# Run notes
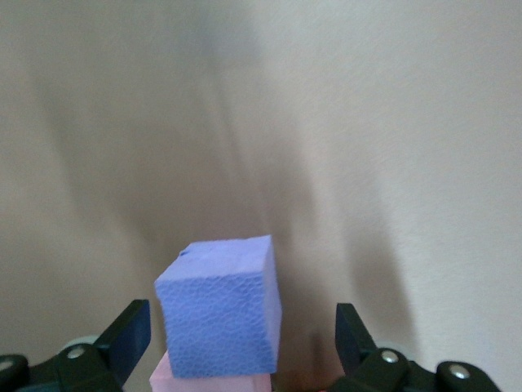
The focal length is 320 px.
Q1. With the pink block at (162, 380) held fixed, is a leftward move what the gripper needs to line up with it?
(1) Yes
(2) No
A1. 1

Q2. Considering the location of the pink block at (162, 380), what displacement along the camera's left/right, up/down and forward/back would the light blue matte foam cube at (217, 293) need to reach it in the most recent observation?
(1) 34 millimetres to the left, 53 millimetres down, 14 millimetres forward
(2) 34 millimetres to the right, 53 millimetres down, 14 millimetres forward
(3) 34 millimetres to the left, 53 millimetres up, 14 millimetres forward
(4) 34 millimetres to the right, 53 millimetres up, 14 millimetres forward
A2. 1

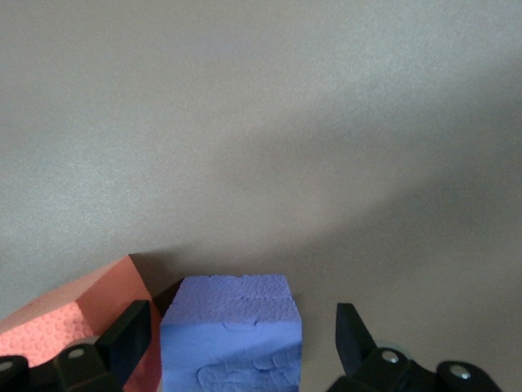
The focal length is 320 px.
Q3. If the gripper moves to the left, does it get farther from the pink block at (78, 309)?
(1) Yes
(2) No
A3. 2

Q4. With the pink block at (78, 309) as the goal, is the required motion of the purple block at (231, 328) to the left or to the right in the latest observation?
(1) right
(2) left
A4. 2

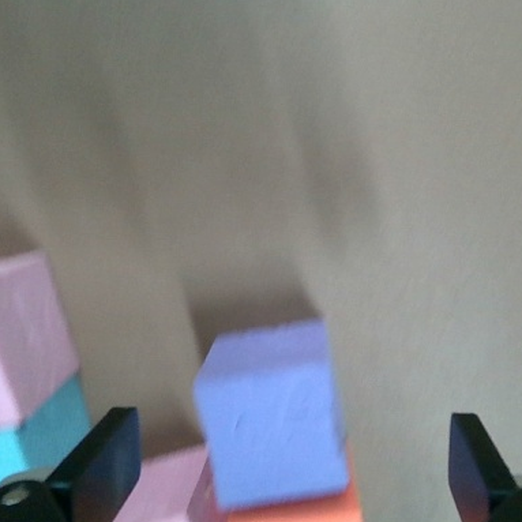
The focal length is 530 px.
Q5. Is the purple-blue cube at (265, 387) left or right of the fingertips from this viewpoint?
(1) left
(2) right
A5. 1

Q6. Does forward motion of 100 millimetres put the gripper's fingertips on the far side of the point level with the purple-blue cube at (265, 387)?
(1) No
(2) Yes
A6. 2

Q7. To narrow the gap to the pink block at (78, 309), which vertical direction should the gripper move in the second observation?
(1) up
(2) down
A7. 1

